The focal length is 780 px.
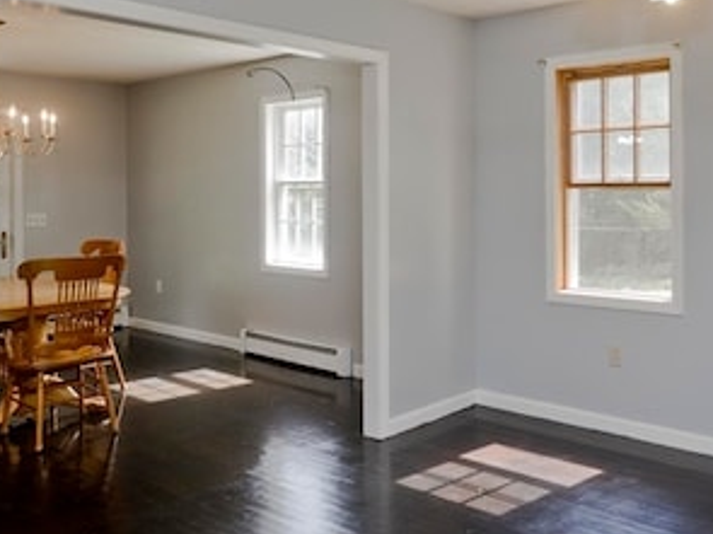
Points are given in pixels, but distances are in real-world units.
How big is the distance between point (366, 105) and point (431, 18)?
2.33 feet

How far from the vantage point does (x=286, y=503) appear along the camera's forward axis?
148 inches

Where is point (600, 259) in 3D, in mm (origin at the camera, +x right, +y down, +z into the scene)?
(1475, -41, 4531)

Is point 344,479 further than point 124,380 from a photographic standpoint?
No

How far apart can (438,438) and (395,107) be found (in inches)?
76.3

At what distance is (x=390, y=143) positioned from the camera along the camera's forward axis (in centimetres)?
454

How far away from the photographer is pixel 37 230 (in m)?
7.99

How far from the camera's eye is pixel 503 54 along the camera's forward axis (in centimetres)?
478

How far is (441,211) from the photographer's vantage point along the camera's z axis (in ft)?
16.0

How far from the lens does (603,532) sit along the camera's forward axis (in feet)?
10.5

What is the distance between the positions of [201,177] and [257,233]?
1014 mm

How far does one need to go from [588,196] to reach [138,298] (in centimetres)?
535

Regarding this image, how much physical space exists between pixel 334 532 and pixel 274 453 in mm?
1117

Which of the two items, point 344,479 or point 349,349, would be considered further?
point 349,349

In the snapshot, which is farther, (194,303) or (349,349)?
(194,303)

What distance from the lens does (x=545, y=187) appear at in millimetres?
4625

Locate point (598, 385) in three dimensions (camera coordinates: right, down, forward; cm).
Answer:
(143, 70, 449)

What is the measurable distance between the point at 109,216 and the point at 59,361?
3.98m

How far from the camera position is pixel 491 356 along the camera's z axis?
5088 millimetres

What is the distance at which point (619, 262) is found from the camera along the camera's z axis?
14.5 ft

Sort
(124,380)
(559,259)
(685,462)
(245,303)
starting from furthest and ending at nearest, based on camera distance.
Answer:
(245,303) → (124,380) → (559,259) → (685,462)

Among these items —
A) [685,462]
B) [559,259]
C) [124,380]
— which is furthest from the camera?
[124,380]

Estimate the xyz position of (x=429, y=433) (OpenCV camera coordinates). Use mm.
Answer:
(444, 972, 4644)
